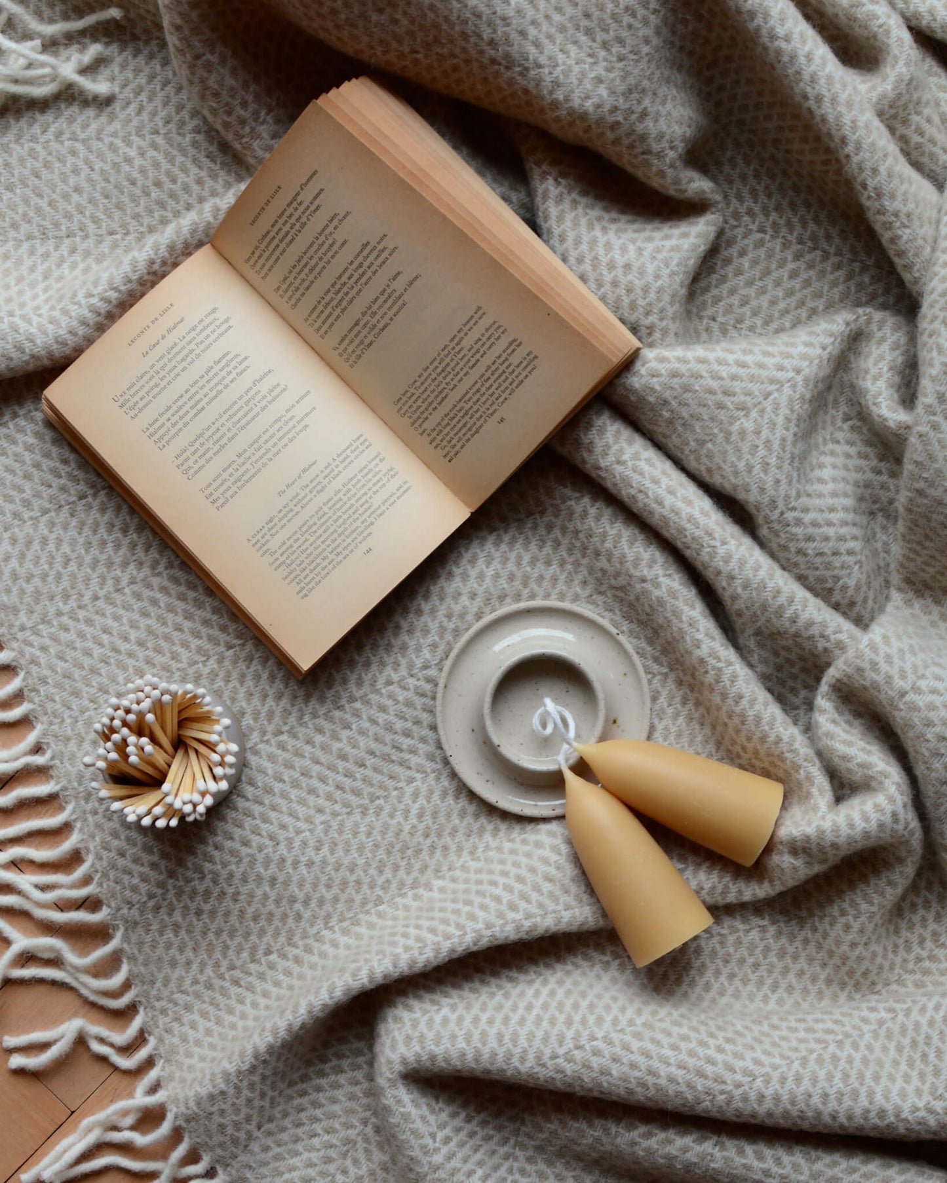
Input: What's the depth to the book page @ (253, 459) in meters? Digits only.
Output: 0.728
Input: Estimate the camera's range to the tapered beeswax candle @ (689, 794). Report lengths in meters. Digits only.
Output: 0.695
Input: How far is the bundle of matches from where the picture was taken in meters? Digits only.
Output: 0.700
